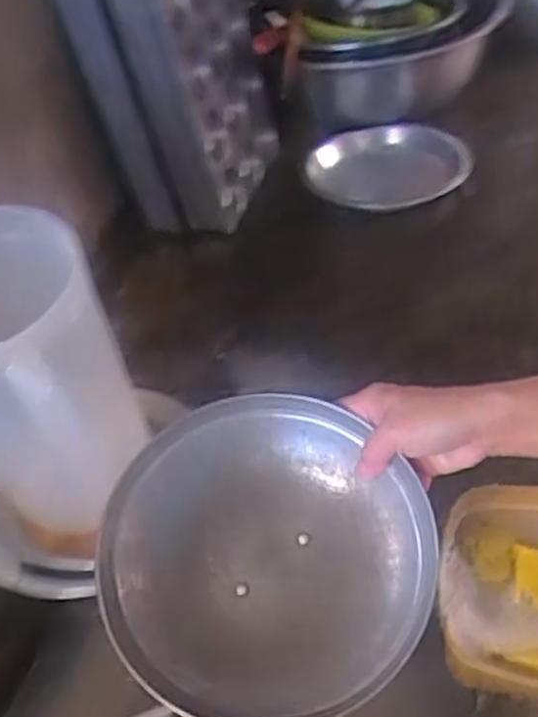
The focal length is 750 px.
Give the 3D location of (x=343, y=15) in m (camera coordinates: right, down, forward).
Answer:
(0.120, -0.522, 1.237)

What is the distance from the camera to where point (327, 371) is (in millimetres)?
849

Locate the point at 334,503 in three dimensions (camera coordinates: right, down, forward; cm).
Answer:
(4.5, 10.0, 51.4)

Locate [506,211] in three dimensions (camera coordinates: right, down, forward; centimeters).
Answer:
(33.1, -20.3, 105.7)

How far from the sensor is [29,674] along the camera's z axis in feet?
2.326

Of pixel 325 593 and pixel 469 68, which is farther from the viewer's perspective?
pixel 469 68

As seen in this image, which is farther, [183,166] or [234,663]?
[183,166]

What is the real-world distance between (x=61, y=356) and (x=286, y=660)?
0.252m

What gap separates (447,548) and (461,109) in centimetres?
82.3

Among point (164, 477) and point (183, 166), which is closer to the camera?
point (164, 477)

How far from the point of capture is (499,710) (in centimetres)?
53.7

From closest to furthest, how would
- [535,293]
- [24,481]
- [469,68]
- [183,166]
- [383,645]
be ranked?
1. [383,645]
2. [24,481]
3. [535,293]
4. [183,166]
5. [469,68]

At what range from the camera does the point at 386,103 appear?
1165 mm

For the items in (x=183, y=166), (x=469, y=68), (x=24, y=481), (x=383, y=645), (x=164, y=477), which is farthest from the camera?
(x=469, y=68)

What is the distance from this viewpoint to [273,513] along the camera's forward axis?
0.514m

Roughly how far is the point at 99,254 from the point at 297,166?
32.0 centimetres

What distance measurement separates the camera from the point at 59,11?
89.1 centimetres

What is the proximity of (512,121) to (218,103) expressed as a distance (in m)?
0.515

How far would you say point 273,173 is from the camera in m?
1.062

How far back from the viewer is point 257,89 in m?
1.126

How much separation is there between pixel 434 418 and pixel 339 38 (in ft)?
2.904

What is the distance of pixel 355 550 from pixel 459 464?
9.5cm

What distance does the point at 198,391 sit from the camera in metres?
0.852
